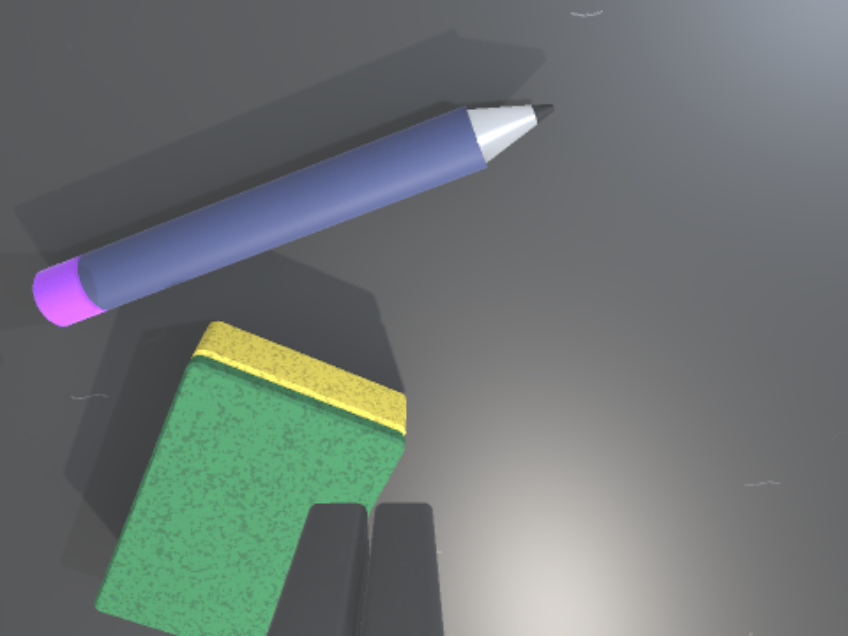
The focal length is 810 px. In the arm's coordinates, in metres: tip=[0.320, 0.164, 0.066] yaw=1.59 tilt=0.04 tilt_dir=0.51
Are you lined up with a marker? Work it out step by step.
Marker: at (281, 211)
Going straight down, the gripper lands at: (399, 237)
Gap right in the picture ≈ -0.028 m
Gap up in the picture ≈ 0.014 m
Picture right, in the arm's axes = (cos(yaw), sin(yaw)) = (cos(1.59), sin(1.59)) = (-0.019, 1.000)
Picture up, in the arm's axes = (-sin(yaw), cos(yaw)) = (-1.000, -0.019)
Move = gap right · picture right + gap up · picture up = -0.028 · (-0.019, 1.000) + 0.014 · (-1.000, -0.019) = (-0.013, -0.028) m
Target = tip + move = (0.320, 0.164) + (-0.013, -0.028) = (0.307, 0.136) m
Length of the move = √((-0.013)² + (-0.028)²) = 0.031 m
Lined up (within 0.02 m)? 0.031 ≥ 0.02, so no
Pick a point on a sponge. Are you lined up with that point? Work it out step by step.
Sponge: at (244, 483)
Going straight down, the gripper lands at: (399, 237)
Gap right in the picture ≈ -0.043 m
Gap up in the picture ≈ -0.061 m
Picture right, in the arm's axes = (cos(yaw), sin(yaw)) = (cos(1.59), sin(1.59)) = (-0.019, 1.000)
Picture up, in the arm's axes = (-sin(yaw), cos(yaw)) = (-1.000, -0.019)
Move = gap right · picture right + gap up · picture up = -0.043 · (-0.019, 1.000) + (-0.061) · (-1.000, -0.019) = (0.062, -0.042) m
Target = tip + move = (0.320, 0.164) + (0.062, -0.042) = (0.382, 0.122) m
Length of the move = √(0.062² + (-0.042)²) = 0.075 m
Lined up (within 0.02 m)? 0.075 ≥ 0.02, so no
